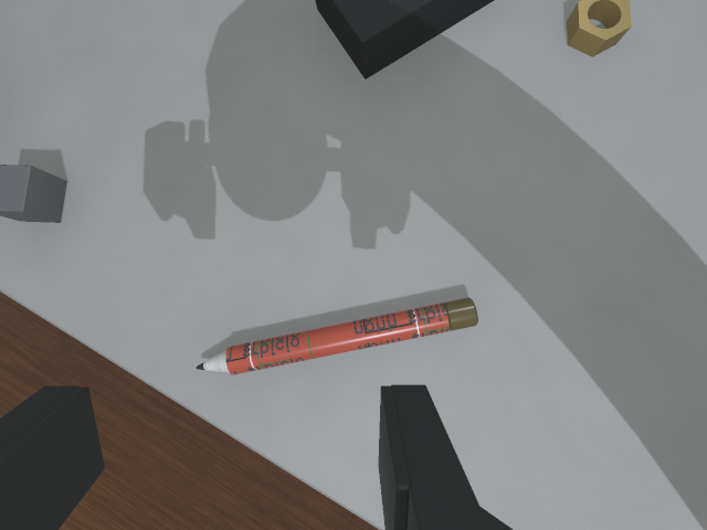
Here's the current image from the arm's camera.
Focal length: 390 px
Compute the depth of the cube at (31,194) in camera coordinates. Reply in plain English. The camera is 20.8 centimetres from the cube at (31,194).
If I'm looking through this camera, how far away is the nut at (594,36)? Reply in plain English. It's roughly 20.5 centimetres from the lens.
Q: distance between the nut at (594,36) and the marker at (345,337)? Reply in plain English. Best guess: 20.1 centimetres.
